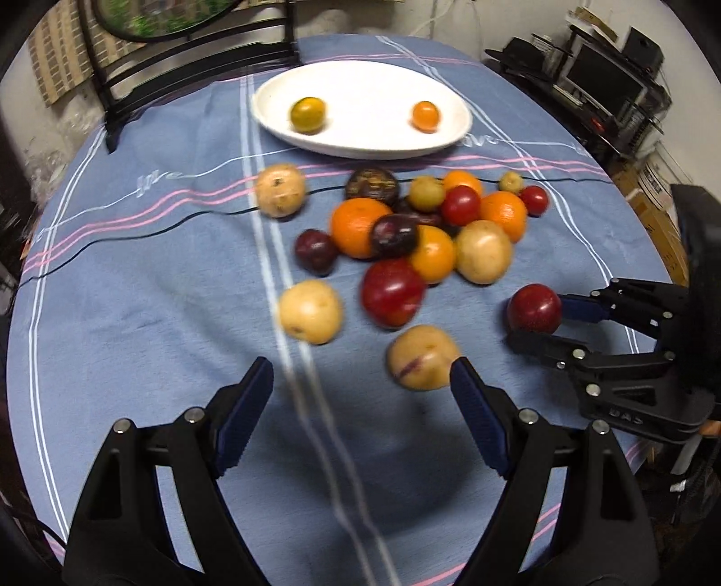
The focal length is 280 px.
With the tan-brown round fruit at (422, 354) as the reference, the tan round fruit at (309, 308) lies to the left in the picture.
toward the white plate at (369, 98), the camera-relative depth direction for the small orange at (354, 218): farther
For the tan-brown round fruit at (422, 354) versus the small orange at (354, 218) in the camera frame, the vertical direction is down.
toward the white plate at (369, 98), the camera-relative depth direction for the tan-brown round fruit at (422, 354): farther
